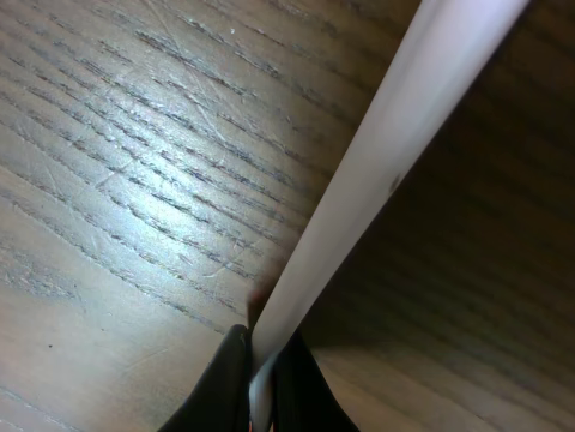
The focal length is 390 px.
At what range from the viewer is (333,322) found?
0.097 metres

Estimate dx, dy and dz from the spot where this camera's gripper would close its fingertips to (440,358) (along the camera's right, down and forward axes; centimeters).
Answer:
(4.5, 0.1, 0.4)

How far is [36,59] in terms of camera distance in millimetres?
74

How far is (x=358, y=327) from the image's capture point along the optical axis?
9.6cm

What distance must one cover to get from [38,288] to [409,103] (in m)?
0.106

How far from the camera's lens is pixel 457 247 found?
0.084m

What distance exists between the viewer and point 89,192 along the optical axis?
0.088 meters

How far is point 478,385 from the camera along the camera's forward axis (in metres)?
0.102

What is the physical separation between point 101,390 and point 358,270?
9.6 cm

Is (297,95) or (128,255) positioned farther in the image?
(128,255)

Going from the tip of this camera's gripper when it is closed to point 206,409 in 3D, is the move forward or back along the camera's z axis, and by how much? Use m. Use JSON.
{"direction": "back", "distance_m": 0.036}

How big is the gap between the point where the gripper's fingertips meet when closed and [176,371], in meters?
0.034

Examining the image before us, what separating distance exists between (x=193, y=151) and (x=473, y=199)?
57 millimetres

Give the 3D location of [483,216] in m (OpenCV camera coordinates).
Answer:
(0.039, 0.000, 0.080)

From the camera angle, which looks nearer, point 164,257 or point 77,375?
point 164,257

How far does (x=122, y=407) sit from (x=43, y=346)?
33mm

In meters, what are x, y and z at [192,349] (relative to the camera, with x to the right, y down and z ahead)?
(-0.027, 0.038, 0.108)

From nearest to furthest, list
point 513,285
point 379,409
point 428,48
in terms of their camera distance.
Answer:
point 428,48
point 513,285
point 379,409

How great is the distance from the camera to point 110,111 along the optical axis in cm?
7.8

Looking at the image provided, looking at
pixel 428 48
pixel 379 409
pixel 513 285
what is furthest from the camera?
pixel 379 409

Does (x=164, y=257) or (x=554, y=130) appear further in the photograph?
(x=164, y=257)

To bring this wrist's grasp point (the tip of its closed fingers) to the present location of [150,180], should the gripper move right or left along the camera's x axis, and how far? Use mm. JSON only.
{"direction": "left", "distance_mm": 24}

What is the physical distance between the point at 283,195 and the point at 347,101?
23 mm

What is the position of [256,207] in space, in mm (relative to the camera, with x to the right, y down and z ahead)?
(-7, -2, 85)

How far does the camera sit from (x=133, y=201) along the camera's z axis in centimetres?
8.8

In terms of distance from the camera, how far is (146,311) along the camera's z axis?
10.4 cm
